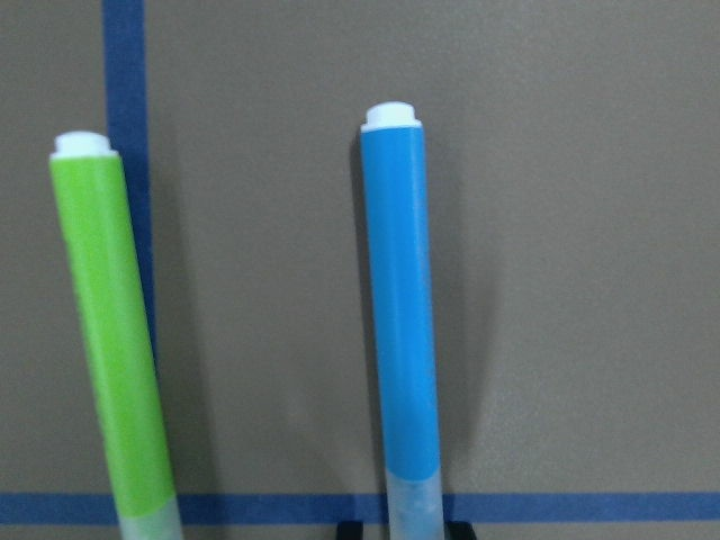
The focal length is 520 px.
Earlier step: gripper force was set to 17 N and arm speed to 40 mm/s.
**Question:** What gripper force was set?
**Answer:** The gripper force was set to 17 N.

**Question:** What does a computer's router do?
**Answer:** Directs data between networks

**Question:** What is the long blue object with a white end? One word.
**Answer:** Marker

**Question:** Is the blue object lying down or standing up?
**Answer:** The blue object is lying down on the grey surface.

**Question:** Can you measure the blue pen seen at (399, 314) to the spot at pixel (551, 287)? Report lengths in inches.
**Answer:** 1.9 inches

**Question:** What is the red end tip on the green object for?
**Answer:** The green object's end tip is white, not red.

